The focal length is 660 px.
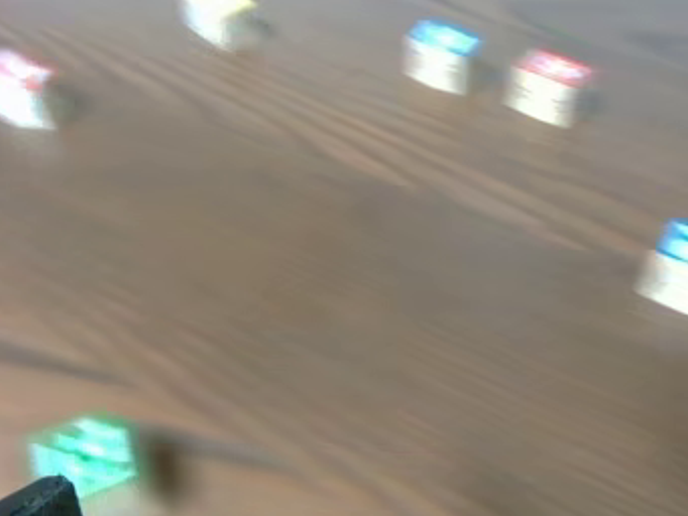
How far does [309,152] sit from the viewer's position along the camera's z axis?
411 mm

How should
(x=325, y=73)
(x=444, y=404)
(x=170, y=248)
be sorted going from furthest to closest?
(x=325, y=73), (x=170, y=248), (x=444, y=404)

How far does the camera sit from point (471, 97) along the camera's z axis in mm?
444

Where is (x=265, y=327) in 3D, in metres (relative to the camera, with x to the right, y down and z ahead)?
(-0.037, 0.034, 0.317)

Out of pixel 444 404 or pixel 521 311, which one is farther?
pixel 521 311

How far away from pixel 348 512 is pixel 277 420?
52mm

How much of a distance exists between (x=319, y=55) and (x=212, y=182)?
155 mm

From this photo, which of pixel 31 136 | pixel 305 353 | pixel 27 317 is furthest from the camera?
pixel 31 136

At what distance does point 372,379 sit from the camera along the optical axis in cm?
29.2

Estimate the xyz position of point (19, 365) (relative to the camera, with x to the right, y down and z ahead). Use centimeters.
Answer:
(-15.0, 5.0, 31.2)

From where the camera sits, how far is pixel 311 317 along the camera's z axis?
1.050 ft

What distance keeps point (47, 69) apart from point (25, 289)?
22.2 centimetres

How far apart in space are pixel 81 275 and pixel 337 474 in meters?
0.178

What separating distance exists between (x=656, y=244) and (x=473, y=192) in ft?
0.342

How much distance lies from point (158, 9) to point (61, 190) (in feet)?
0.750

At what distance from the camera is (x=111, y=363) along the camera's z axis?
30.9 centimetres

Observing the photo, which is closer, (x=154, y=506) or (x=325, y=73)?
(x=154, y=506)

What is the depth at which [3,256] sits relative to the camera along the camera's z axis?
36.4 centimetres

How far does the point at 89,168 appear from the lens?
1.358 feet

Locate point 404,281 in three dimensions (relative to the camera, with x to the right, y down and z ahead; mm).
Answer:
(31, 12, 332)

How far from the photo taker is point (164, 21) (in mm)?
543

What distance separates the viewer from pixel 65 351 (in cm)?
31.6

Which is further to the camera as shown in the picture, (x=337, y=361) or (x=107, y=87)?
(x=107, y=87)
